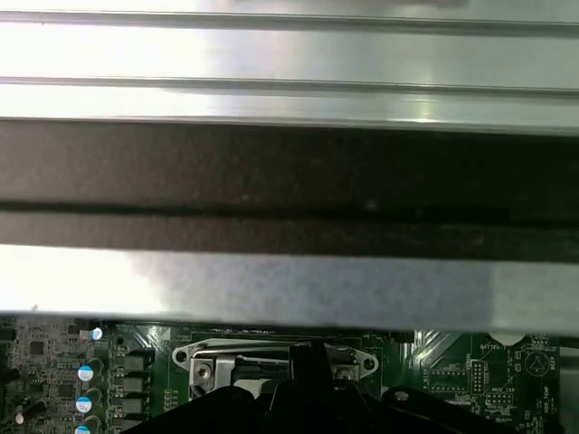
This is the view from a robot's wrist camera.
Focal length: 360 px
Prompt: Tell me the distance from the camera to the cover @ [272, 357].
(A) 0.176 meters
(B) 0.246 meters
(C) 0.089 meters
(D) 0.125 meters
Response: (A) 0.176 meters

Prompt: how far away is the point at [213, 342] from the camera in this shot
(A) 0.118 meters
(B) 0.179 meters
Response: (B) 0.179 meters

Prompt: Need depth of the point at [309, 37] from the camera.
(A) 0.447 meters
(B) 0.211 meters
Response: (B) 0.211 meters

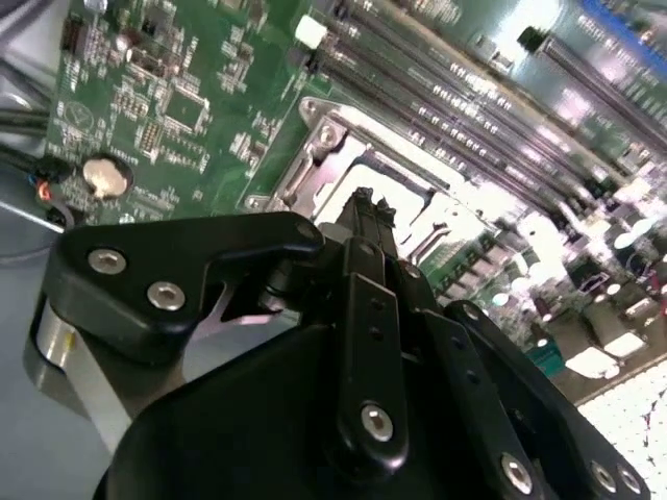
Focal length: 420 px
Prompt: Tell me the distance from the camera to the shiny cover @ [314, 156].
(A) 0.112 meters
(B) 0.182 meters
Response: (B) 0.182 meters

Prompt: how far away is the point at [600, 181] from the camera in this shot
(A) 0.026 meters
(B) 0.095 meters
(C) 0.180 meters
(D) 0.050 meters
Response: (C) 0.180 meters

Prompt: Need depth of the thin bent metal lever rod @ [427, 245] from the camera.
(A) 0.369 meters
(B) 0.208 meters
Response: (B) 0.208 meters

